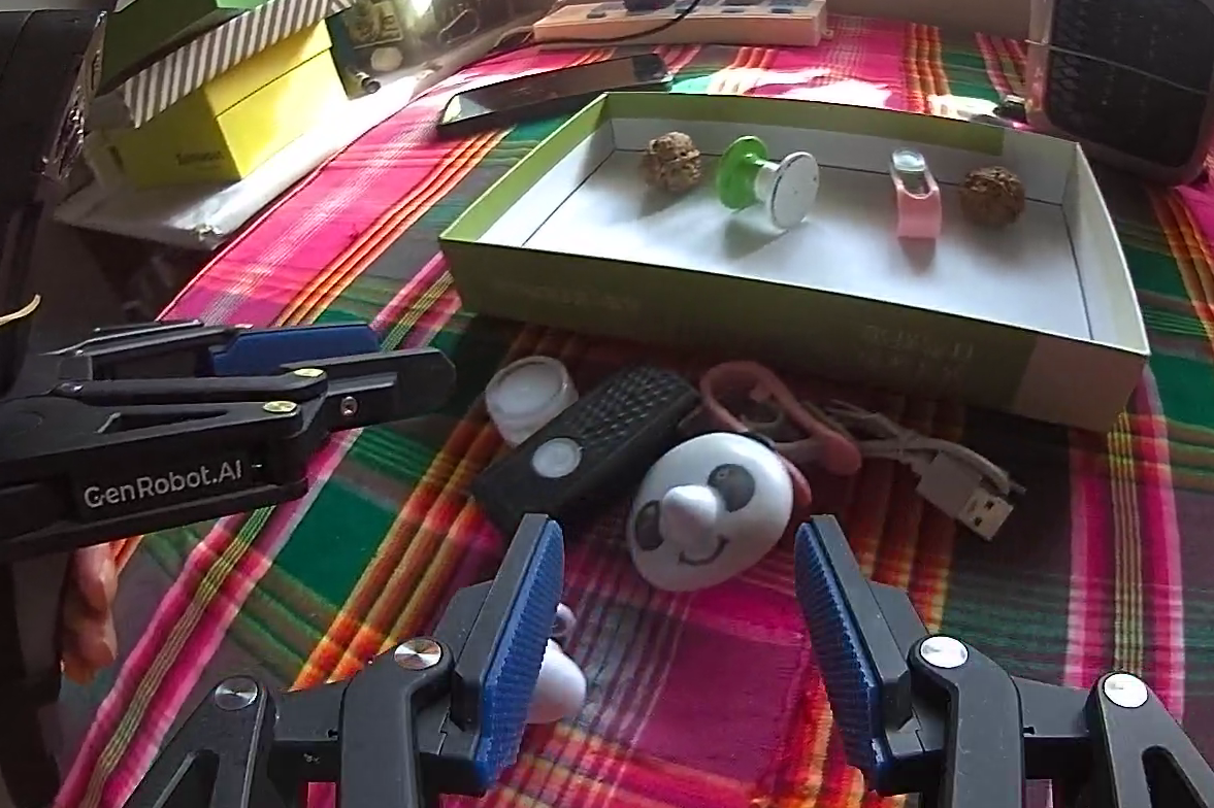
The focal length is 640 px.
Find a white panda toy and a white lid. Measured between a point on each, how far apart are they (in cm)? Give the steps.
White panda toy: at (704, 509), depth ≈ 14.7 cm
White lid: at (529, 399), depth ≈ 18.8 cm
Gap across the image ≈ 5.6 cm
Depth gap = 18.8 - 14.7 = 4.1 cm
Distance = √(gap across the image² + depth gap²) = √(5.6² + 4.1²) = 6.9 cm
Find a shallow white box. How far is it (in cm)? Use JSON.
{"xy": [1108, 258], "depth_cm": 18.7}
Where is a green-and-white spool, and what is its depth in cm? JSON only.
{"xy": [765, 182], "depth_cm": 24.3}
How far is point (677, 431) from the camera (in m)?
0.17
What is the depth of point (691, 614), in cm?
15.3
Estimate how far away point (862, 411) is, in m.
0.17
